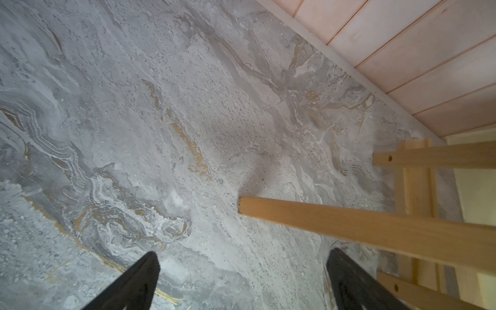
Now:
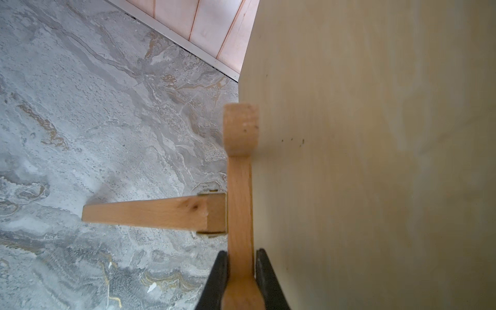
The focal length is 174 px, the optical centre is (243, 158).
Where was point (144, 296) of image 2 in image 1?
out of view
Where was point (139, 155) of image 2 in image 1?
[277, 194]
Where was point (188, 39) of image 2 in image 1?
[328, 44]
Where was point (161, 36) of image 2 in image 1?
[305, 41]
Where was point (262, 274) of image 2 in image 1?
moved
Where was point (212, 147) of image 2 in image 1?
[354, 189]
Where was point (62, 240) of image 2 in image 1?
[199, 292]
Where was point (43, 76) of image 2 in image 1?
[194, 89]
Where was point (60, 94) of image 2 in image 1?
[207, 111]
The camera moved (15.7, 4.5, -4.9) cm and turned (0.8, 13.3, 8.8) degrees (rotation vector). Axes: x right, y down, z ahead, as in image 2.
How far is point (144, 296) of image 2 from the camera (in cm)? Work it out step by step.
Same point in image 1: out of view, so can't triangulate
Depth by eye ≈ 23.5 cm
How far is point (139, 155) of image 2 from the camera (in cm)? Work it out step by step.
Same point in image 1: (277, 194)
Lens distortion: small
Without the rotation = (277, 194) rotated by (-0.8, -13.3, -8.8) degrees = (242, 193)
Disparity in x = 242 - 139 = 103 px
Pixels from centre = 242 - 243 = -1 px
Depth = (focal length * move right - pixels from centre * move ahead) / disparity = (174 * 15.7 - (-1) * (-4.9)) / 103 = (2731.8 - 4.9) / 103 = 2726.9 / 103 = 26.5 cm
